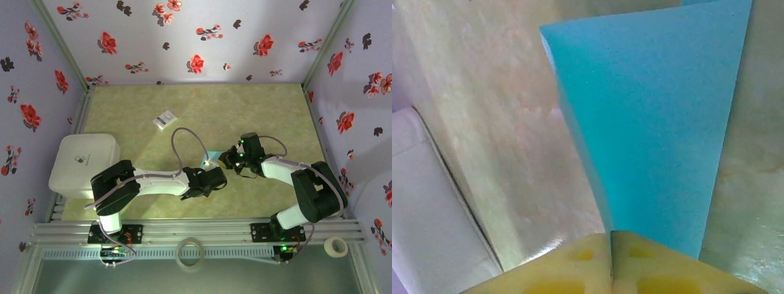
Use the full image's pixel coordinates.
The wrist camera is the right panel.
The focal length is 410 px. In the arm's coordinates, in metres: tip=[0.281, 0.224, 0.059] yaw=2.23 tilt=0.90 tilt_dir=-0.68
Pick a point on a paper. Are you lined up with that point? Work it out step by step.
Paper: pixel (653, 113)
Where the gripper would land if lowered straight down: (735, 158)
Gap right in the picture ≈ -0.024 m
Gap up in the picture ≈ 0.007 m
Picture right, in the arm's axes = (cos(yaw), sin(yaw)) = (cos(2.23), sin(2.23)) = (-0.612, 0.790)
Picture up, in the arm's axes = (-sin(yaw), cos(yaw)) = (-0.790, -0.612)
Move = gap right × picture right + gap up × picture up = -0.024 × (-0.612, 0.790) + 0.007 × (-0.790, -0.612) = (0.009, -0.023) m
New position = tip + move = (0.281, 0.224) + (0.009, -0.023) = (0.290, 0.201) m
Distance to move = √(0.009² + (-0.023)²) = 0.025 m
Lined up (within 0.02 m)? 0.025 ≥ 0.02, so no
